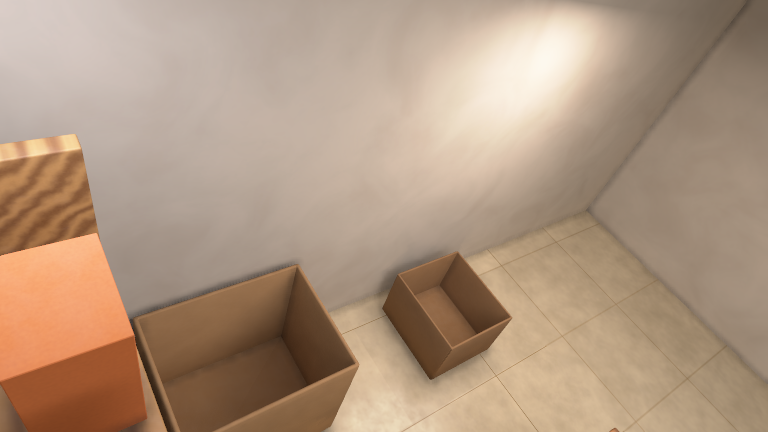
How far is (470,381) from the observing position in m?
2.839

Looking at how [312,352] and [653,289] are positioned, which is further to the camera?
[653,289]

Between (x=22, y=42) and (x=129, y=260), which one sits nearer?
(x=22, y=42)

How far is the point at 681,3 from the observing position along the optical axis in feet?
8.411

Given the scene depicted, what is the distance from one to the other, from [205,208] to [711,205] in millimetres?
3233

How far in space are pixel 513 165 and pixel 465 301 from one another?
850 mm

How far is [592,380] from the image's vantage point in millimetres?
3057

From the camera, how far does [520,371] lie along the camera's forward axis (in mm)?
2969

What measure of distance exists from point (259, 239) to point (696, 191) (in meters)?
2.970

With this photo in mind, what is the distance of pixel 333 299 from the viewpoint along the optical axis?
2818 mm

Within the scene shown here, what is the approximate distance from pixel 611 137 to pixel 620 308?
1.168m

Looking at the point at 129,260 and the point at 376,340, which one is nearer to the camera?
the point at 129,260

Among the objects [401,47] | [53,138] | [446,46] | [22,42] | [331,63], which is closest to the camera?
[53,138]

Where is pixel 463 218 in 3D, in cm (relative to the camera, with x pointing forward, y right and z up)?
(299.1, 46.2, -1.5)

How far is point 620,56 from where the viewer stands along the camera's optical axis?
2.614 m

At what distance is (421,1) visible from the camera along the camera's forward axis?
63.77 inches

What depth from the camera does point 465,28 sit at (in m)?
1.823

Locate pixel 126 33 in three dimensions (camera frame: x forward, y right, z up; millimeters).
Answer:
(1196, -598, 424)

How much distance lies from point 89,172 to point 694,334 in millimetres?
3755

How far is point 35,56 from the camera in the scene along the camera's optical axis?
1125 mm

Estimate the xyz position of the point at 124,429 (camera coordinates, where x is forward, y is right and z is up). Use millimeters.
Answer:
(801, -404, -332)

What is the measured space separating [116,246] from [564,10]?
6.175ft

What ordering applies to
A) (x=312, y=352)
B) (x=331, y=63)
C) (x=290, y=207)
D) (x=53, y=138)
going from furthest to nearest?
(x=312, y=352) → (x=290, y=207) → (x=331, y=63) → (x=53, y=138)
